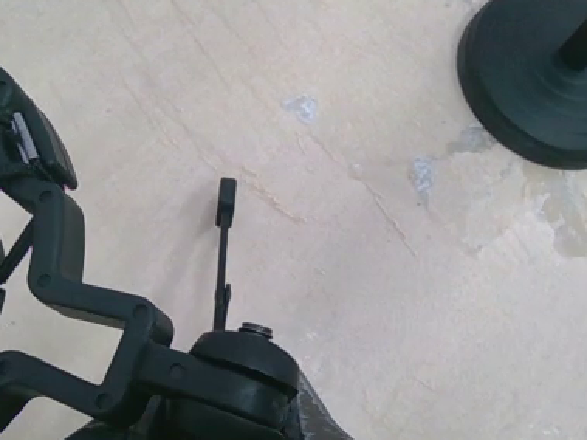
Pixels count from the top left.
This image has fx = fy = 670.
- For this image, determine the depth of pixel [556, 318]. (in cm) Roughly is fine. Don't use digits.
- thirty-three centimetres
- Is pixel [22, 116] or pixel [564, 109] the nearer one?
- pixel [22, 116]
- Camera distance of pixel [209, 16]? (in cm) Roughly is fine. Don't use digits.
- thirty-six centimetres
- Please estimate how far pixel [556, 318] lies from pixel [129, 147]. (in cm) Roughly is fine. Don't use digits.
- twenty-two centimetres
